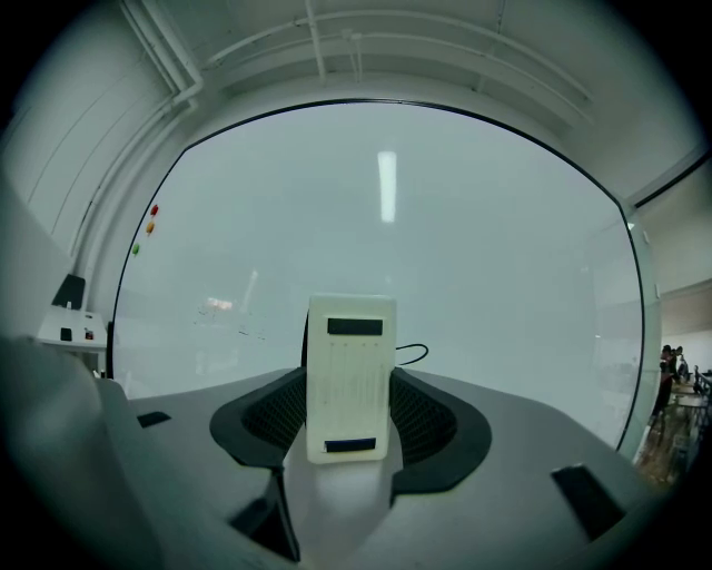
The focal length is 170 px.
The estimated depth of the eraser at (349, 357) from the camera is 3in.
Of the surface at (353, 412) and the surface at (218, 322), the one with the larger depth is the surface at (218, 322).
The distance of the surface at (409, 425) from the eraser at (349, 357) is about 2in.
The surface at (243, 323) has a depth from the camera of 5in.
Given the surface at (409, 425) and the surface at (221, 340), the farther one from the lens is the surface at (221, 340).
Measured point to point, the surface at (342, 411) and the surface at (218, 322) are 6in apart.
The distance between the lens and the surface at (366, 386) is 3in.
